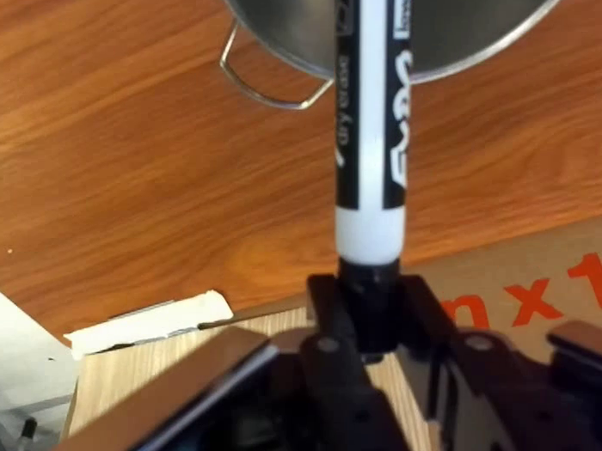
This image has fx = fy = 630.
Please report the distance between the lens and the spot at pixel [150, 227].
31.6 centimeters

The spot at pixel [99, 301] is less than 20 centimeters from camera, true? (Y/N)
N

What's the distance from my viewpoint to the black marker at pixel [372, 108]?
14.5 centimeters

